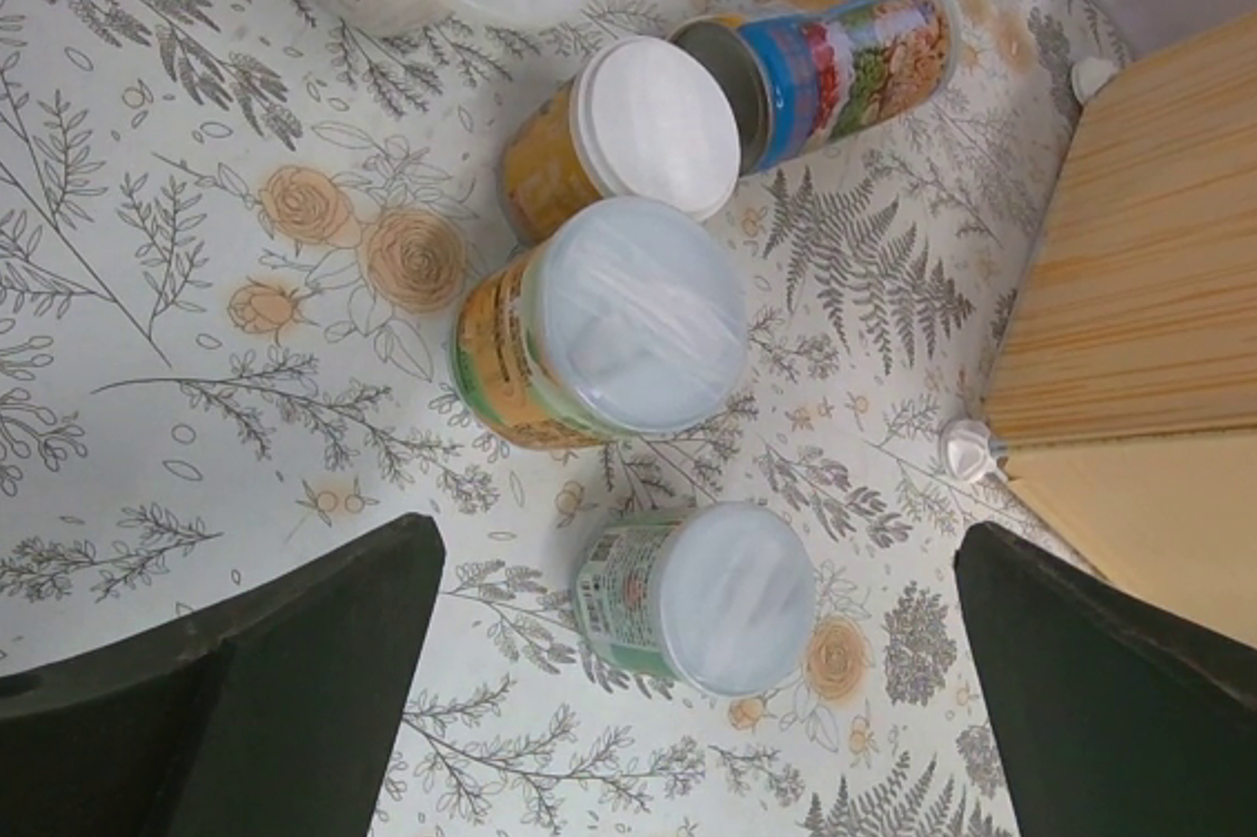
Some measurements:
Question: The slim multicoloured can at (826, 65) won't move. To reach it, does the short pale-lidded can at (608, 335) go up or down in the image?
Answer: up

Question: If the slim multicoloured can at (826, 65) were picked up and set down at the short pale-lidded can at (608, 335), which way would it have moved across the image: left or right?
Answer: left

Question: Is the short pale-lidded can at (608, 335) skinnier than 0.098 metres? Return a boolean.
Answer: true

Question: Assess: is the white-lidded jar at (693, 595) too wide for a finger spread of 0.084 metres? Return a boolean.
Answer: false

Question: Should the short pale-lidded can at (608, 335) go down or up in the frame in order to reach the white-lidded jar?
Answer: down

